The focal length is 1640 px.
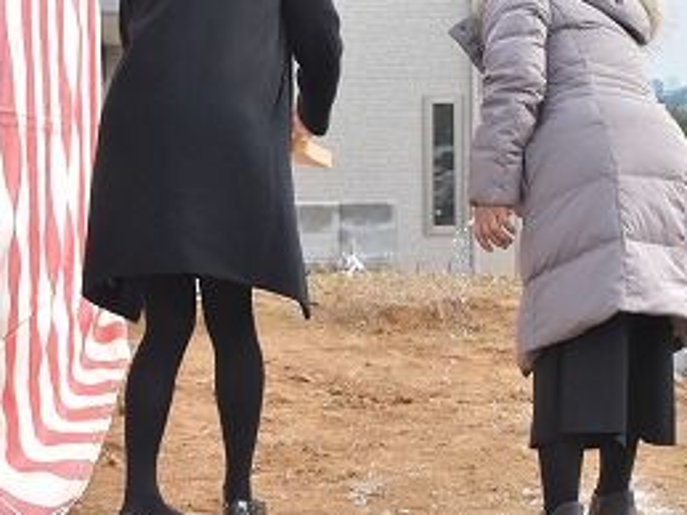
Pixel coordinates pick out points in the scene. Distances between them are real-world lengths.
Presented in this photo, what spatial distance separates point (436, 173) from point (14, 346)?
14.8 meters

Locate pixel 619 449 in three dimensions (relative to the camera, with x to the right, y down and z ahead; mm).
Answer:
(643, 446, 3842)

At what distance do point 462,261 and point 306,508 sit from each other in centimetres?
1408

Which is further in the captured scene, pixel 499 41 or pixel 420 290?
pixel 420 290

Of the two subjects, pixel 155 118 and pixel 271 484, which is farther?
pixel 271 484

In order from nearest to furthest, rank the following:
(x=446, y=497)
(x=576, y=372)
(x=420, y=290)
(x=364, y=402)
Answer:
(x=576, y=372)
(x=446, y=497)
(x=364, y=402)
(x=420, y=290)

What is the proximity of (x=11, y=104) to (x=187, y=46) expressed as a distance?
33.1 inches

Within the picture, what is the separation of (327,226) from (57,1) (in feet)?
40.3

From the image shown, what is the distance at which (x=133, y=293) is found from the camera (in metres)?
4.15

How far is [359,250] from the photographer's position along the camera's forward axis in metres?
18.4

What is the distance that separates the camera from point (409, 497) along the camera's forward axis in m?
4.75

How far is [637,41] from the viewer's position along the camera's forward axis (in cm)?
410

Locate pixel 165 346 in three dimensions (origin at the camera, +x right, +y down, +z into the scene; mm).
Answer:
(-446, 221, 4145)

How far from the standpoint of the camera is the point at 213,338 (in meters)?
4.26

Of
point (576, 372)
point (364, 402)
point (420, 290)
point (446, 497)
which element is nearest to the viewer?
point (576, 372)

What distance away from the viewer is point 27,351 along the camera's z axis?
15.8 feet

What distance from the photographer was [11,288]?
14.7 feet

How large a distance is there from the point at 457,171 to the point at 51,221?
13755mm

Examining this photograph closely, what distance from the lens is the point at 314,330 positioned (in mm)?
10172

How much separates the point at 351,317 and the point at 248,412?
6474mm

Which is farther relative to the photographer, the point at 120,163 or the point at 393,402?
the point at 393,402

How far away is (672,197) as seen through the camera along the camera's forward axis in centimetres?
381

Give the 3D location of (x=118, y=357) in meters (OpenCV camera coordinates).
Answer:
(-0.97, 0.42, 7.10)
